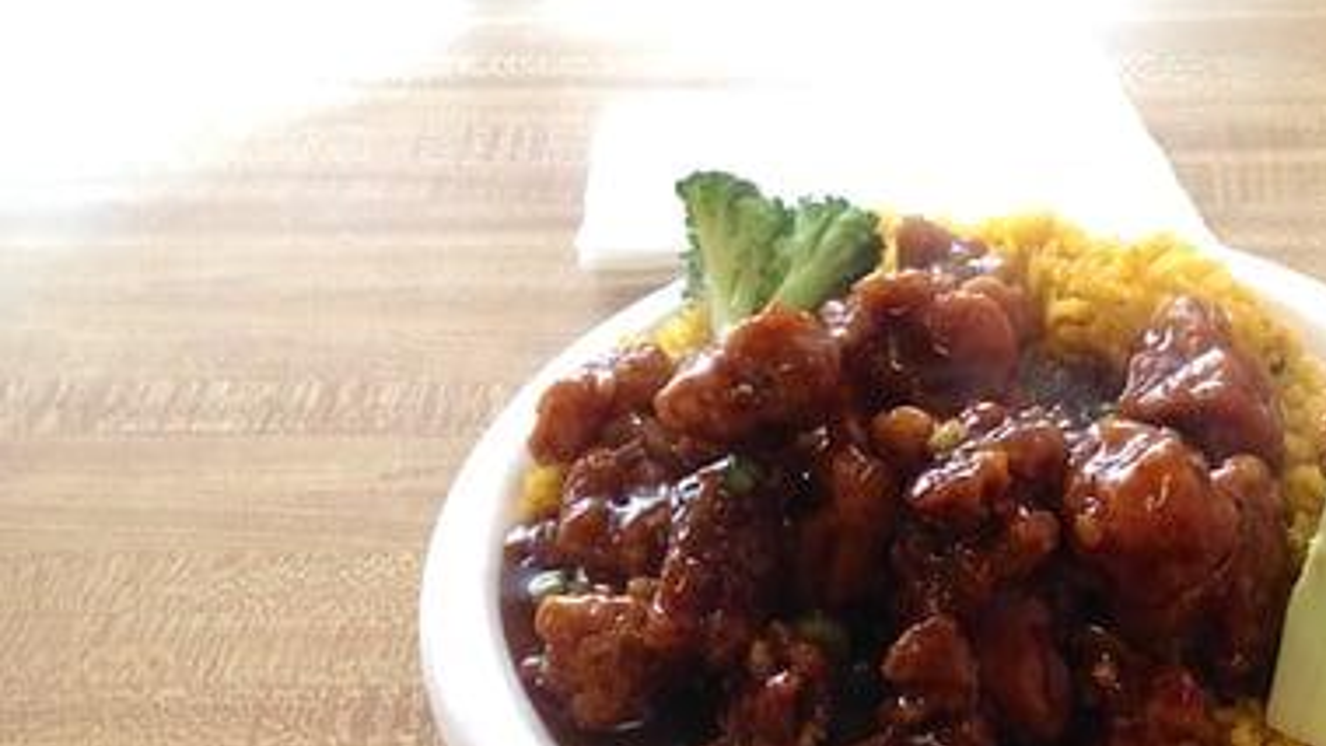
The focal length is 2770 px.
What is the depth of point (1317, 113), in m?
0.878
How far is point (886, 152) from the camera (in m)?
0.837
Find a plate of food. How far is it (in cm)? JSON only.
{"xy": [988, 614], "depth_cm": 57.7}
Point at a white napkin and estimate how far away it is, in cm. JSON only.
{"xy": [886, 152], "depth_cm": 83.7}
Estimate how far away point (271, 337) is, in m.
0.783
